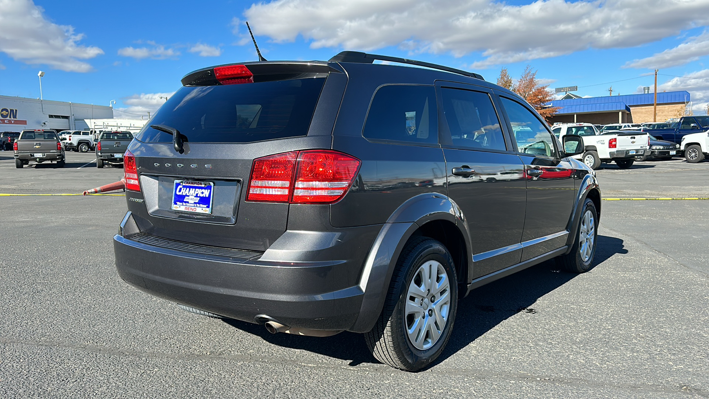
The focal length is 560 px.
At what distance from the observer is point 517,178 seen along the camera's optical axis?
4227 mm

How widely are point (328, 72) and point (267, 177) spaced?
71 centimetres

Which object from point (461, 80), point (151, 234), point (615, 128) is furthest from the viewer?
point (615, 128)

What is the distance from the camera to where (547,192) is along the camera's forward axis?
4699 millimetres

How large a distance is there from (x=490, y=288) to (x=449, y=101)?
201cm

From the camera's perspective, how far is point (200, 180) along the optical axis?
3.04 m

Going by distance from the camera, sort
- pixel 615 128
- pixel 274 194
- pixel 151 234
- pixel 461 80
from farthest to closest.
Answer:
pixel 615 128 → pixel 461 80 → pixel 151 234 → pixel 274 194

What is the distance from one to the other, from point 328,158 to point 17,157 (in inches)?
1053

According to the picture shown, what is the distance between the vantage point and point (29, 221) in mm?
8766

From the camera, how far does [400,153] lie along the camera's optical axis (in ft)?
10.3

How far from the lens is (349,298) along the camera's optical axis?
2.82 metres

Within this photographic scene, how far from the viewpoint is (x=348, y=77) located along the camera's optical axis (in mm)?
3068

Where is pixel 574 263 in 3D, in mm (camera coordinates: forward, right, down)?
(5410, 2131, 621)

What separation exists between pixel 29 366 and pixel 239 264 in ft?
5.02

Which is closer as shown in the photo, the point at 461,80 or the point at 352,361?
the point at 352,361

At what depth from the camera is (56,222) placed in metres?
8.59

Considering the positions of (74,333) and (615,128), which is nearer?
(74,333)

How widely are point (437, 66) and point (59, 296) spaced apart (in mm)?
3556

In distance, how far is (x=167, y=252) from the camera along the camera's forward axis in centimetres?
305

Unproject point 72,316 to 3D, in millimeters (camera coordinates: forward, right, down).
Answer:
(4113, -2081, 862)

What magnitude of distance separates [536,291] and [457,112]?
78.3 inches

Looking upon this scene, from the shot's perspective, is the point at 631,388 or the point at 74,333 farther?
the point at 74,333

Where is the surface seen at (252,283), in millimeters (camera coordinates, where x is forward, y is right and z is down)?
(2746, -501, 412)
